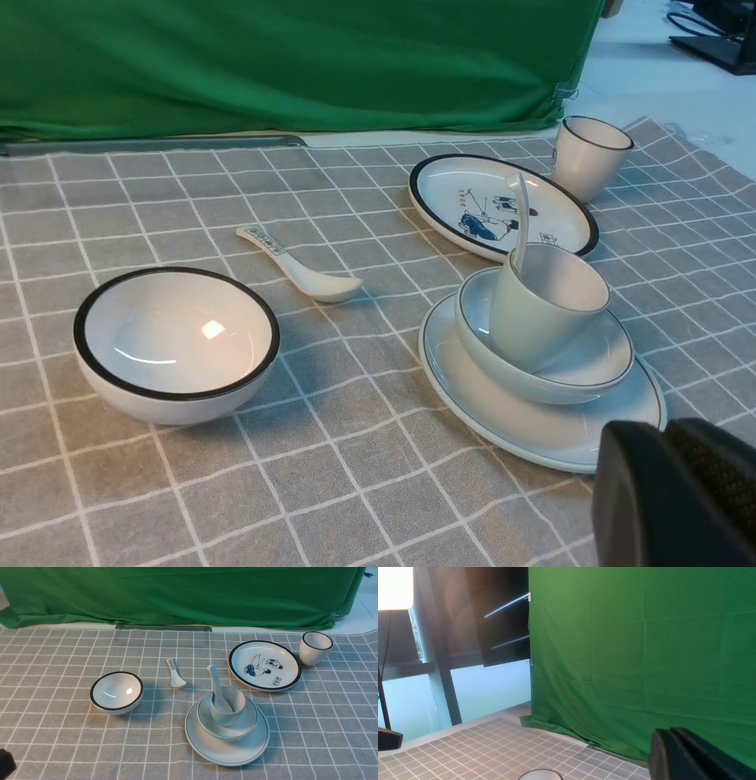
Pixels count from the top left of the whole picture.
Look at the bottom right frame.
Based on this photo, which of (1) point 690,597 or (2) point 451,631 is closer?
(1) point 690,597

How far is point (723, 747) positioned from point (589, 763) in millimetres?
358

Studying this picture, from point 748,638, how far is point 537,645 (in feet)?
2.228

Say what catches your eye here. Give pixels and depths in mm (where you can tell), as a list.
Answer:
- dark panel (502,614): 1283 mm
- bright white glare (394,587): 768 mm
- pale blue frosted window (490,685)
- dark upright post (449,697): 1211 mm

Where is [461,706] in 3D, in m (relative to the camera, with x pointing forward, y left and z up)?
(1.270, 0.521, -0.131)

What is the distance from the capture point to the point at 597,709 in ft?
2.916

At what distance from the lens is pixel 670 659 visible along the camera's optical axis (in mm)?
706

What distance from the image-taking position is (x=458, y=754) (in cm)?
88.3

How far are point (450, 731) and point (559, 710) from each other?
1.472 feet

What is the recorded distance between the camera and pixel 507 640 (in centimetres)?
131.8

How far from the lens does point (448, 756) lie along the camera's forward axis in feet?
2.875

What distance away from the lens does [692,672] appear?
676mm

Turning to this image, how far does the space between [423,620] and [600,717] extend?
0.831m

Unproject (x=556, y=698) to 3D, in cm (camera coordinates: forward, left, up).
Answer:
(101.1, 6.0, -7.7)

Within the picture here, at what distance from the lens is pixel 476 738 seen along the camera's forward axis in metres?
0.993

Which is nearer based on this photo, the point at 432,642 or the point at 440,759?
the point at 440,759

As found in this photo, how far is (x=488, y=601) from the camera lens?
1.240 metres

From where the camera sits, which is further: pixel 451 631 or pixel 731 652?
pixel 451 631
